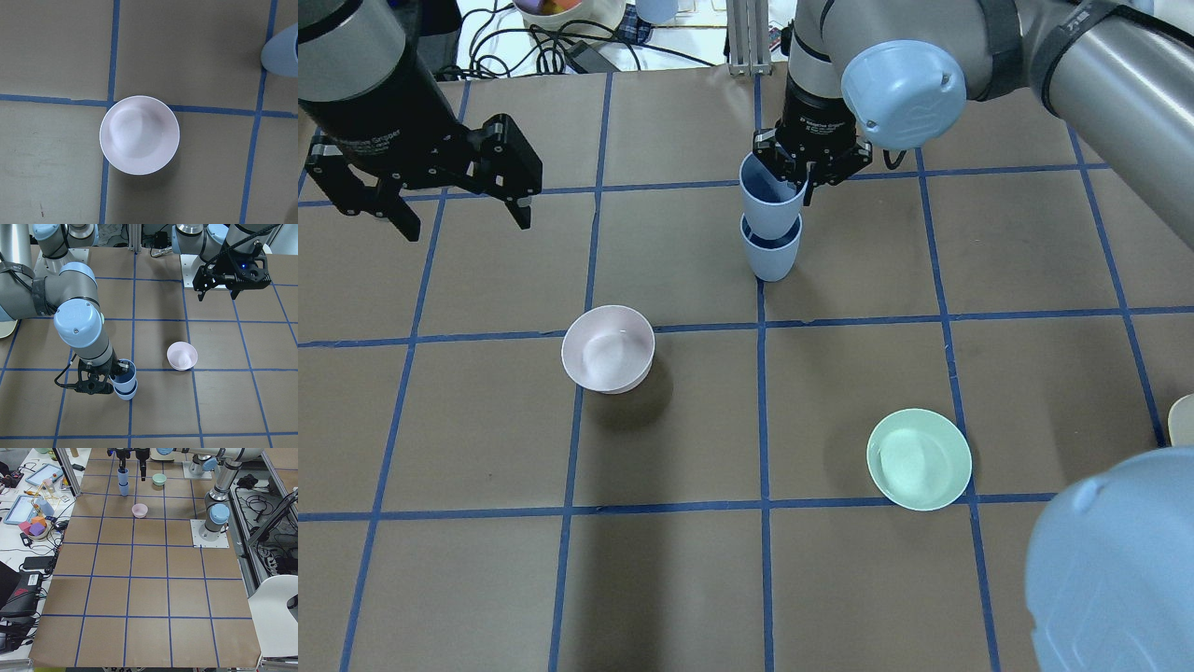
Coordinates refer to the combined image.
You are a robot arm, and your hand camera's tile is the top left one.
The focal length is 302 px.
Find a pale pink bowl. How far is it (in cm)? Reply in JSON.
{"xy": [139, 135], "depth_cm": 48.7}
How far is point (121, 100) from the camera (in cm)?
44.6
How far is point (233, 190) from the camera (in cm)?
51.3
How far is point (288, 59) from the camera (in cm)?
39.0
